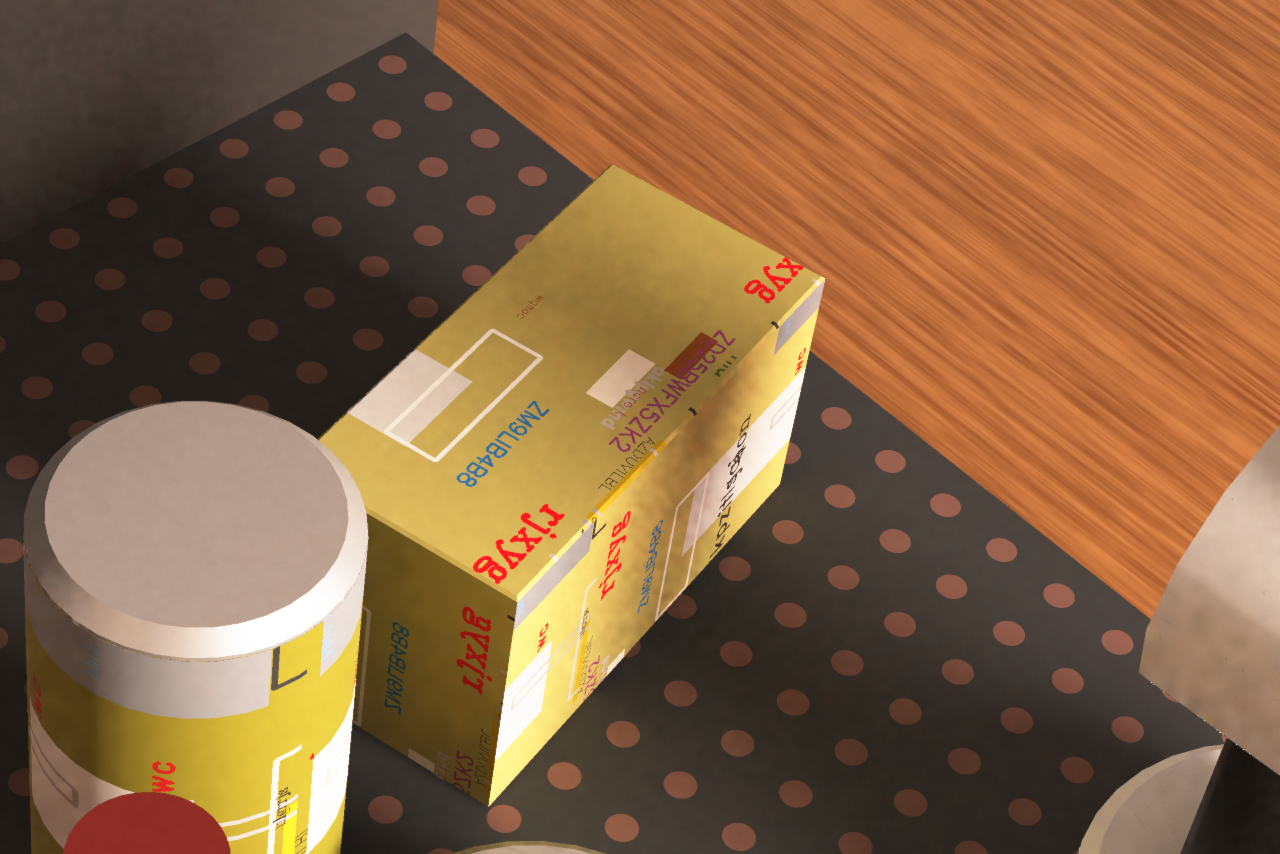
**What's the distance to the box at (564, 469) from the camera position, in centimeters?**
~72.3 centimetres

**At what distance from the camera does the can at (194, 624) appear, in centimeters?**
~62.0 centimetres

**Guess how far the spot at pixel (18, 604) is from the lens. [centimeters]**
~77.4 centimetres

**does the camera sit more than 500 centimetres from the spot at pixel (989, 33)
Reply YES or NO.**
NO

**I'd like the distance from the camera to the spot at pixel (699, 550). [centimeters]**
~79.5 centimetres

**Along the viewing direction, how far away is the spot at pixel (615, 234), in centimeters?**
~77.6 centimetres

